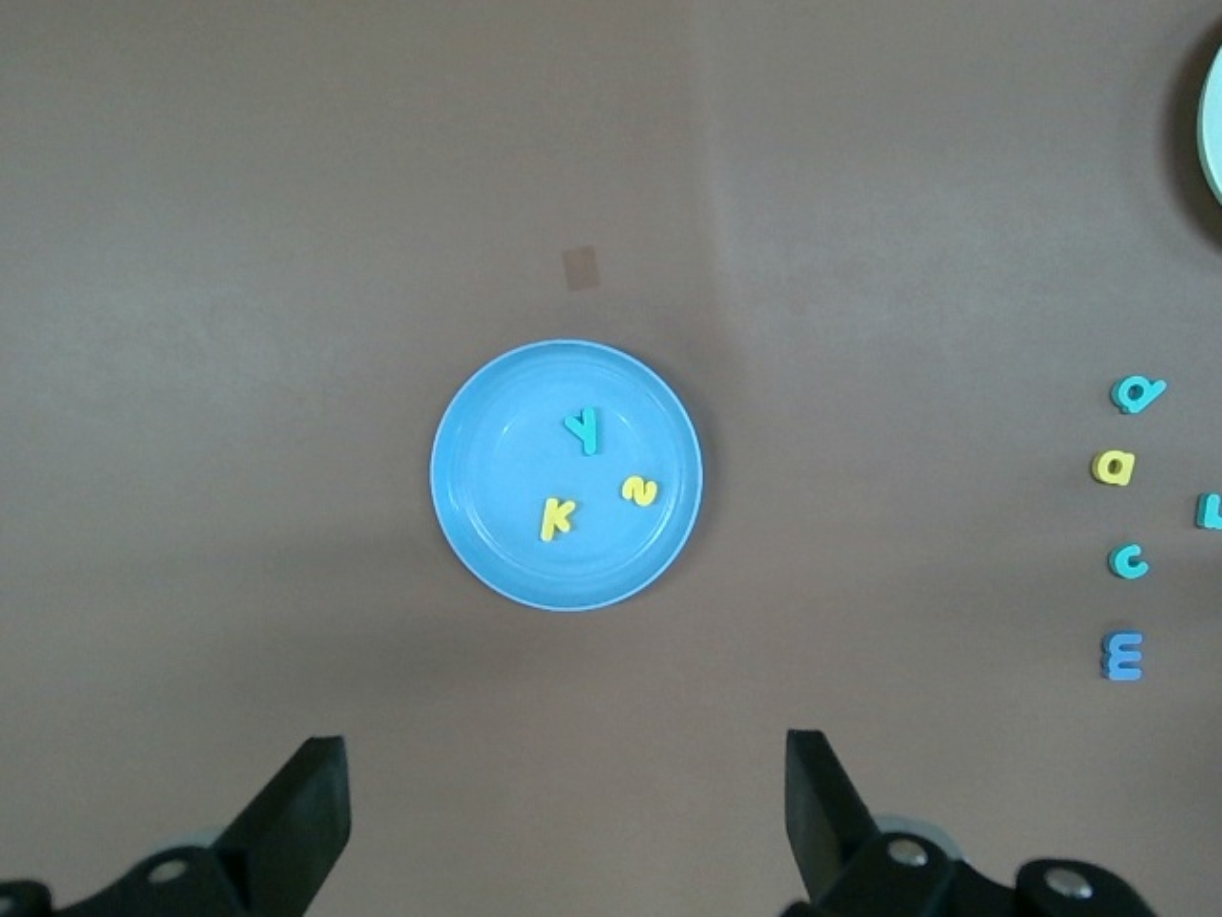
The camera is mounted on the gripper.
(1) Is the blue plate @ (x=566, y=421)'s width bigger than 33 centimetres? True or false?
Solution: false
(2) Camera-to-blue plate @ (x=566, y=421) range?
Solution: about 54.9 centimetres
